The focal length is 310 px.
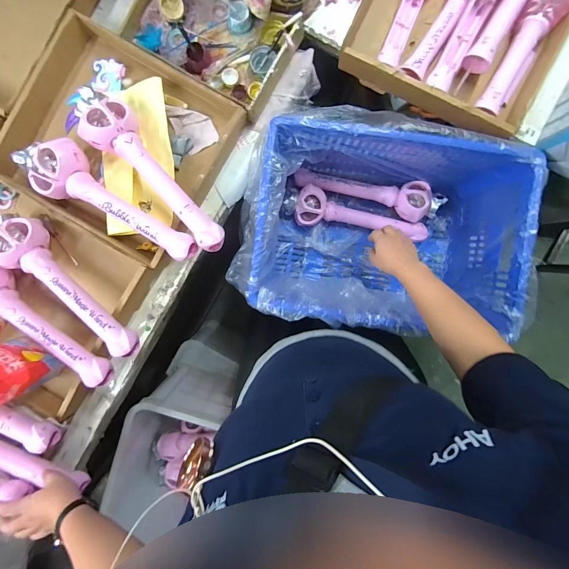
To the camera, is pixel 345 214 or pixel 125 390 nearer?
pixel 125 390

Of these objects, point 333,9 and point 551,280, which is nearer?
point 333,9

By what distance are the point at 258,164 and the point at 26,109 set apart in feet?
1.497

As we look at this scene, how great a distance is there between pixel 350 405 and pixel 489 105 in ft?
1.925

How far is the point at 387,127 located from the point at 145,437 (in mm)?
994

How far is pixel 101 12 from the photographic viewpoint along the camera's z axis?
1.894 feet

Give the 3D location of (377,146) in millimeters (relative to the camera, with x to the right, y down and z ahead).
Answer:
(182, -274, 600)

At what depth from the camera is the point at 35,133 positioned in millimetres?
596

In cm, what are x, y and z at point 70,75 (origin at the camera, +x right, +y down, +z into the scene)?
(-43.2, -42.2, 59.4)

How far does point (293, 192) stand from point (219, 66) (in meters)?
0.305

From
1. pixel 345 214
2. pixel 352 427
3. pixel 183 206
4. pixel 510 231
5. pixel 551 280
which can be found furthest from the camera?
pixel 551 280

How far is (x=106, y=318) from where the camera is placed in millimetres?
560

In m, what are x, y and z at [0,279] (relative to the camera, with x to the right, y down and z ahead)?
(-0.530, -0.011, 0.578)

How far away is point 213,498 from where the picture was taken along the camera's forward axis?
0.264 metres

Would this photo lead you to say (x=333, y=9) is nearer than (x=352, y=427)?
No

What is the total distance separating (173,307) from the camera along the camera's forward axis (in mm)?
652

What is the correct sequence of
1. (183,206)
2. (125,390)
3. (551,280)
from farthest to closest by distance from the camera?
(551,280) → (125,390) → (183,206)

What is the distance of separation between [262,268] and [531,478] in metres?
0.463

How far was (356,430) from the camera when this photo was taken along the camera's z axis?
0.847 ft

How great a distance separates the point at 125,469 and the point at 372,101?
3.751 feet

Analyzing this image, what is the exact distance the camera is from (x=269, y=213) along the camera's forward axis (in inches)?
22.32

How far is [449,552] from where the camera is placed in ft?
0.568

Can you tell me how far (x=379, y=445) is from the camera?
9.48 inches
